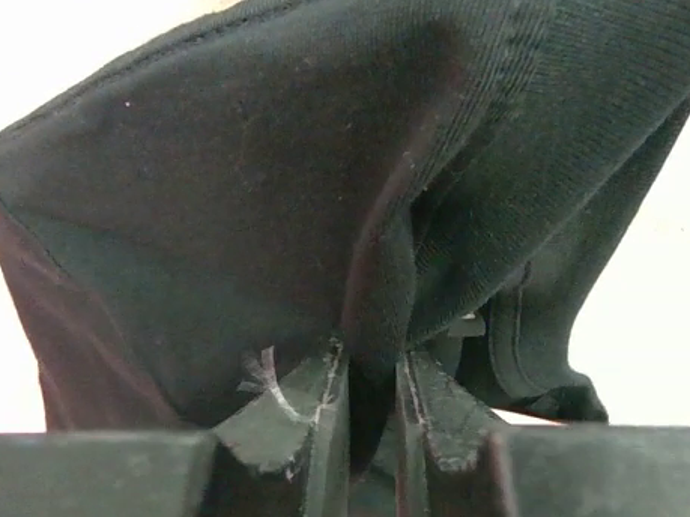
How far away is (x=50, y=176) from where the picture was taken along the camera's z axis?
15.4cm

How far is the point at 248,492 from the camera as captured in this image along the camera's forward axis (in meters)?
0.044

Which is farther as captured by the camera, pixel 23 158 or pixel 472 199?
pixel 23 158

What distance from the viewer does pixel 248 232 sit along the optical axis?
0.472 ft

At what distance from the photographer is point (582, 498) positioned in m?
0.031

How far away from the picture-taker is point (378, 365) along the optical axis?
125mm

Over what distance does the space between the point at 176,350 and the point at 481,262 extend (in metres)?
0.090

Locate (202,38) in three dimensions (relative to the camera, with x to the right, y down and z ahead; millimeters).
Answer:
(-30, -46, 126)

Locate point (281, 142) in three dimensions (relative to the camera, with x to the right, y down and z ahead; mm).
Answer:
(-13, -24, 126)

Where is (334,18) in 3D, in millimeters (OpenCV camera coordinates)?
(-2, -44, 109)

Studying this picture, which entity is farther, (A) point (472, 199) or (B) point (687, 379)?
(B) point (687, 379)

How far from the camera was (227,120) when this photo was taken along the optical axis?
4.96 inches

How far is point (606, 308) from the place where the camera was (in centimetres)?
48.1

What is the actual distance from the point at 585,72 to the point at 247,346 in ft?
0.356

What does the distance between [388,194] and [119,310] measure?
89 mm

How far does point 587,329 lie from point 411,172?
1.360 feet

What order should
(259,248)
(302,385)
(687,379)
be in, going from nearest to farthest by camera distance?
(302,385) < (259,248) < (687,379)

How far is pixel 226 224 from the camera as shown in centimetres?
14.4

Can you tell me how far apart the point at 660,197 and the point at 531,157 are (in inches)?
21.77

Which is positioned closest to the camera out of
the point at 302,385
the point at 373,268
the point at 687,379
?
the point at 302,385

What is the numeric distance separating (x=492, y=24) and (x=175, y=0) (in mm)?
701

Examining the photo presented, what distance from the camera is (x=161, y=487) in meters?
0.033

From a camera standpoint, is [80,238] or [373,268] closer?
[373,268]
